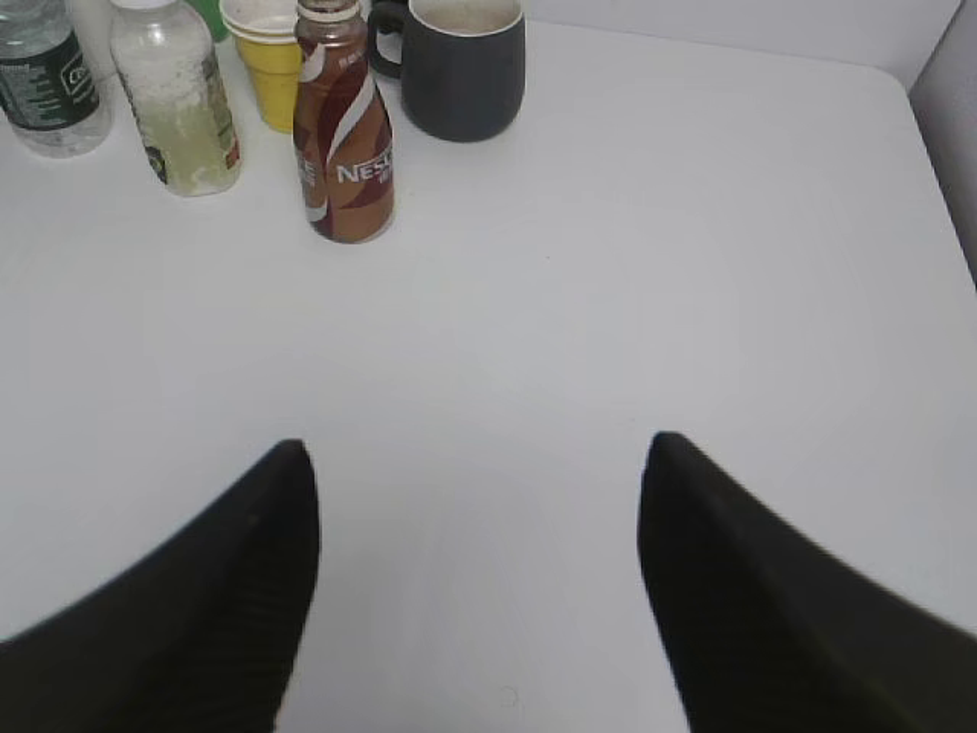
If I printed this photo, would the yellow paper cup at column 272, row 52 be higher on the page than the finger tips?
Yes
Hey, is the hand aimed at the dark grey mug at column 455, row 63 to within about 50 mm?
Yes
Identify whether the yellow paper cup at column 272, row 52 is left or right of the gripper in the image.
Left
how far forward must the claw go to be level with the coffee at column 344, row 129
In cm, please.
Roughly 31.9 cm
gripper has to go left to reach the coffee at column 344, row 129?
Yes
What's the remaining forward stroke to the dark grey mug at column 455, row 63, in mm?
Roughly 420 mm
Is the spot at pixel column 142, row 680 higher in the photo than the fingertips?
No
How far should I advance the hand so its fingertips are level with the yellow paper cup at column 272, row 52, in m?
Roughly 0.415 m
